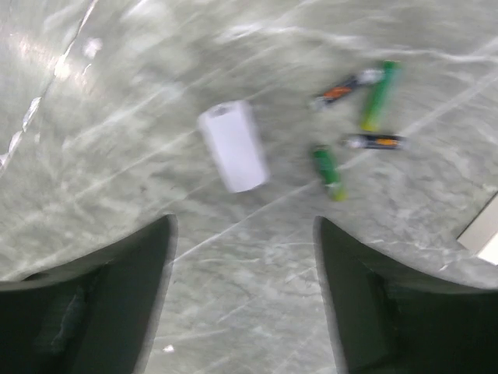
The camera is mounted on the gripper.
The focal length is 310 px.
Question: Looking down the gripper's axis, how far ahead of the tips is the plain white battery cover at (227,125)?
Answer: 6.8 cm

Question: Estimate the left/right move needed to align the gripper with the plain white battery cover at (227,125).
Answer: 1.2 cm left

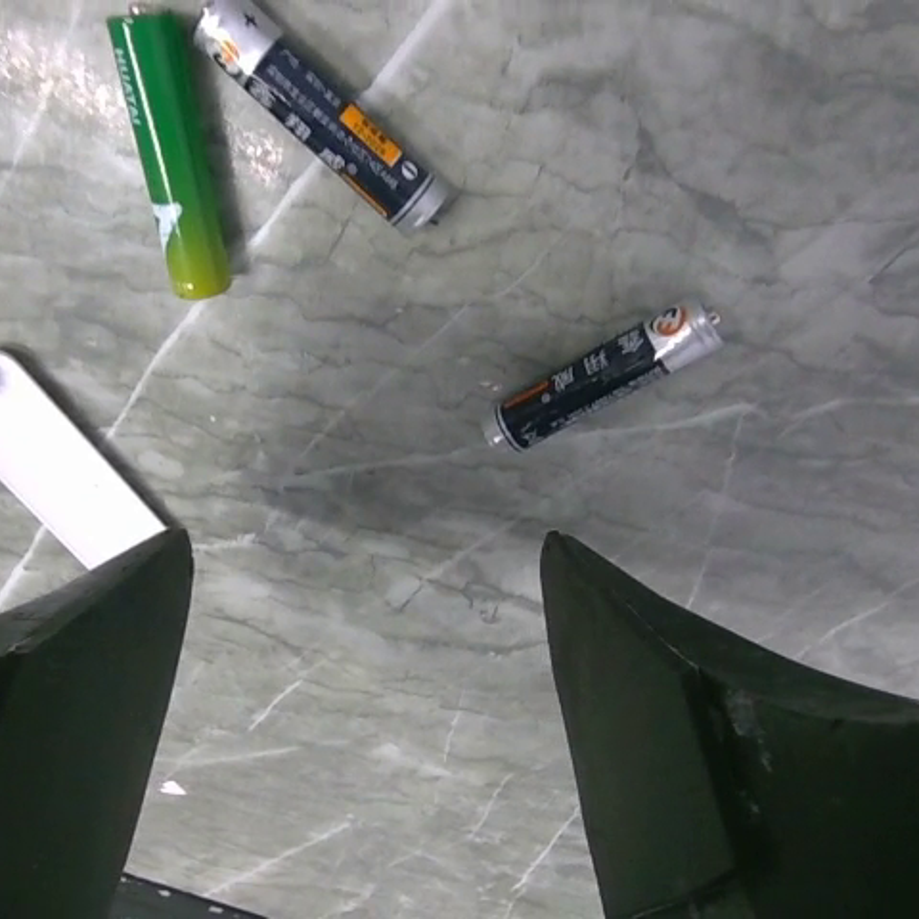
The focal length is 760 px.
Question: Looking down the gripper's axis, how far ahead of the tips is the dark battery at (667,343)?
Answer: 1.0 cm

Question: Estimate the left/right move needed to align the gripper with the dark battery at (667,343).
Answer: 5.0 cm right

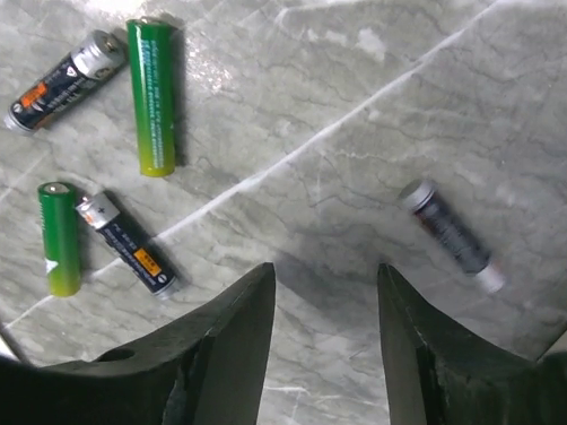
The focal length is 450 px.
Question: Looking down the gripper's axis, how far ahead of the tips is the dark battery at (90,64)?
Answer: 2.7 cm

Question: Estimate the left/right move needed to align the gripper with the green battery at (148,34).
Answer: 4.4 cm left

